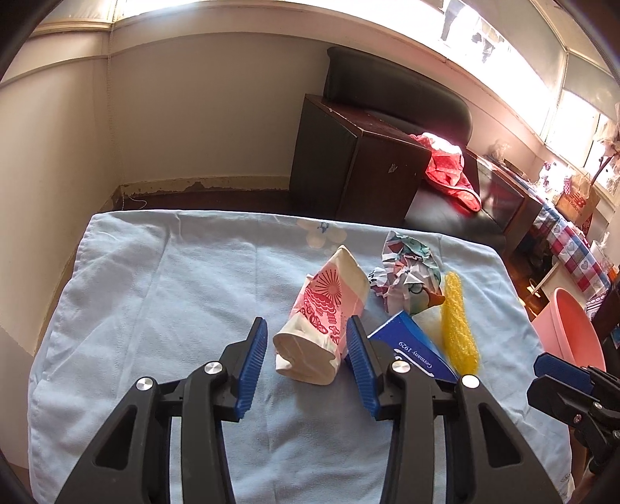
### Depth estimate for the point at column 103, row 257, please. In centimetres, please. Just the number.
15.1

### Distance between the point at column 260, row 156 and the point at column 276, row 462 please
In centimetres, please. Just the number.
119.8

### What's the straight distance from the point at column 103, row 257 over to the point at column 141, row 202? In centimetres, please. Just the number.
113.6

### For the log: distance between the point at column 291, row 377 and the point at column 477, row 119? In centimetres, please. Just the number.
175.9

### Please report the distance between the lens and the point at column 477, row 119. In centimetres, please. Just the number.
104.5

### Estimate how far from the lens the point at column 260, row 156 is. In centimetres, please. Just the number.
108.7

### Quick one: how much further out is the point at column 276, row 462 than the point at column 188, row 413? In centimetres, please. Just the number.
4.8

